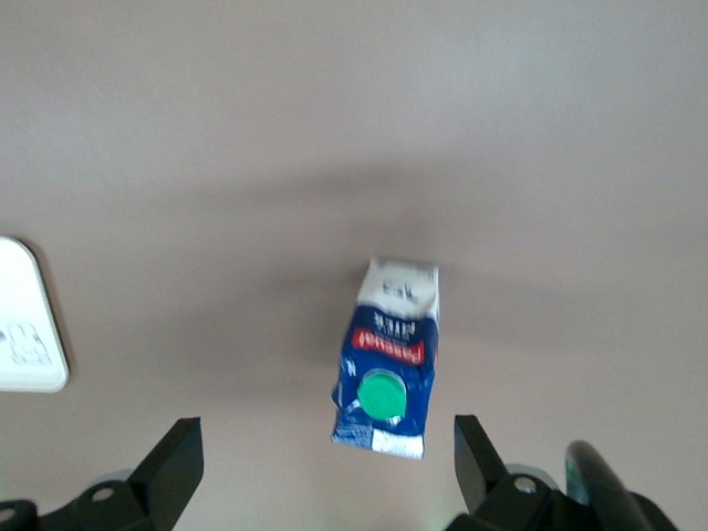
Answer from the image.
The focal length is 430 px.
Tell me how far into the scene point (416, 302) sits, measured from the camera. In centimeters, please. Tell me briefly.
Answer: The camera sees point (416, 302) at a depth of 40 cm.
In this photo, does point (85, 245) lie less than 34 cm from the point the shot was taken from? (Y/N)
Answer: N
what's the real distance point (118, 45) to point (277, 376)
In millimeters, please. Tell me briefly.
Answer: Straight-line distance, point (118, 45) to point (277, 376): 415 mm.
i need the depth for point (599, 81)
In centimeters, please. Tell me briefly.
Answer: From where the picture was taken, point (599, 81) is about 39 cm away.
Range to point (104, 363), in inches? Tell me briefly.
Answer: Point (104, 363) has a depth from the camera of 23 in.
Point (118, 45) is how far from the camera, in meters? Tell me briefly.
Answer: The z-distance from the camera to point (118, 45) is 0.45 m.
